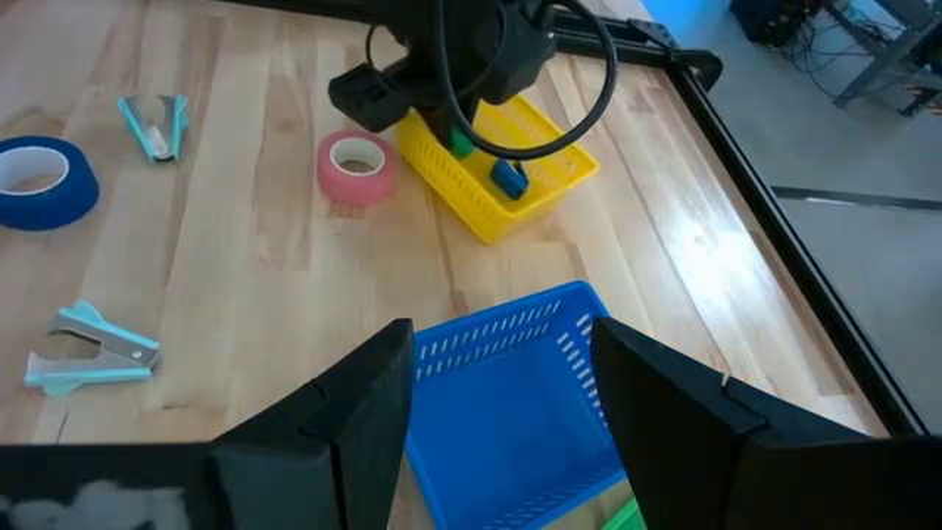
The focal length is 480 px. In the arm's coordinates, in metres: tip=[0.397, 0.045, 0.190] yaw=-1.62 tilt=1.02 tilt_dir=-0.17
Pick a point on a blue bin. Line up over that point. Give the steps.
Blue bin: at (508, 398)
Where the gripper would land: (428, 492)
Offset right in the image ≈ 0.056 m
Offset up in the image ≈ 0.069 m
Image right, in the arm's axes = (cos(yaw), sin(yaw)) = (cos(-1.62), sin(-1.62)) = (-0.049, -0.999)
Image up, in the arm's axes = (-sin(yaw), cos(yaw)) = (0.999, -0.049)
Move = offset right × image right + offset up × image up = 0.056 × (-0.049, -0.999) + 0.069 × (0.999, -0.049) = (0.066, -0.059) m
New position = tip + move = (0.397, 0.045) + (0.066, -0.059) = (0.463, -0.014) m
Length of the move = √(0.066² + (-0.059)²) = 0.089 m
Already lined up (within 0.02 m)? 0.089 ≥ 0.02, so no
